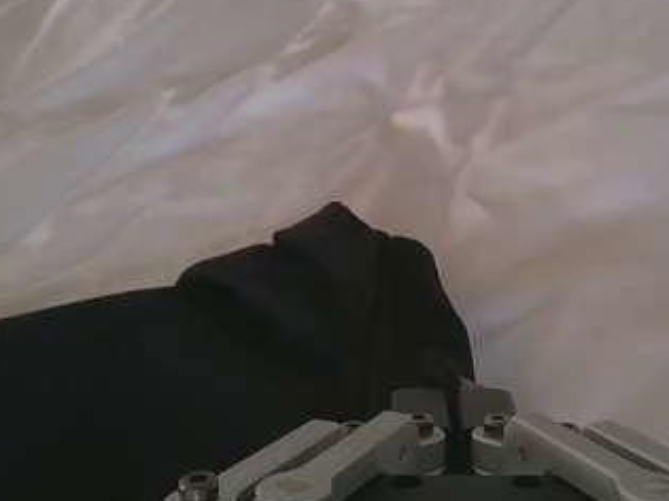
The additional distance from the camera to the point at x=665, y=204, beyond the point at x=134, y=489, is 0.055 metres.
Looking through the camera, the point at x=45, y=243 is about 0.438 metres away.
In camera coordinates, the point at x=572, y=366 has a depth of 0.291 metres.
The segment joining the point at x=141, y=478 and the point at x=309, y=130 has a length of 0.240 metres.
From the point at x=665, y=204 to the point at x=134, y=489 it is 0.234 metres.
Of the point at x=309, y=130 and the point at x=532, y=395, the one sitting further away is the point at x=309, y=130.
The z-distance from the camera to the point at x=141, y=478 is 0.286 metres.
